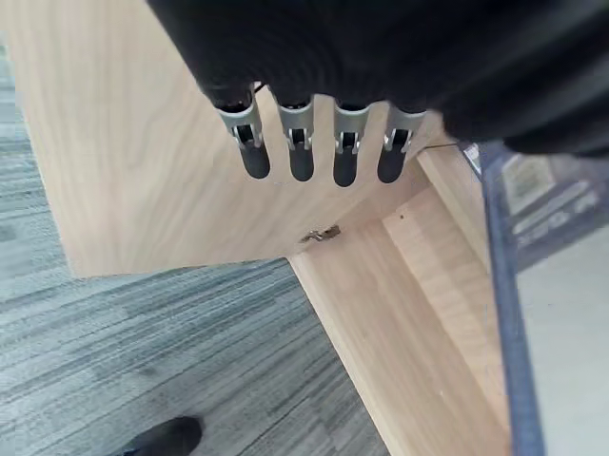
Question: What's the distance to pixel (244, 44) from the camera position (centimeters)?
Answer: 6.3 centimeters

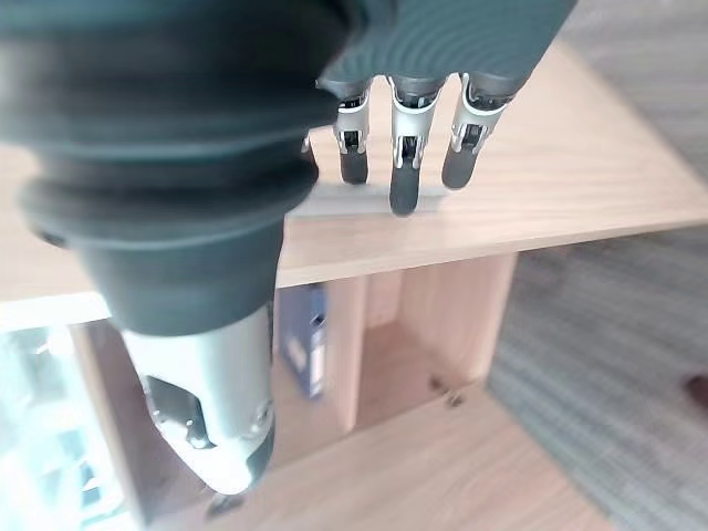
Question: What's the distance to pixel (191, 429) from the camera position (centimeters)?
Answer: 8.5 centimeters

